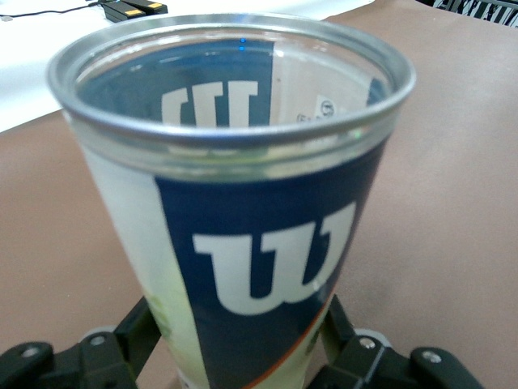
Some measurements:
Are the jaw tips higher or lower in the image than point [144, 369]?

Higher.

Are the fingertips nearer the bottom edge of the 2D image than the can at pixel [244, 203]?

Yes.

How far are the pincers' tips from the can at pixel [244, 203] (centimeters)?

10.9 cm.

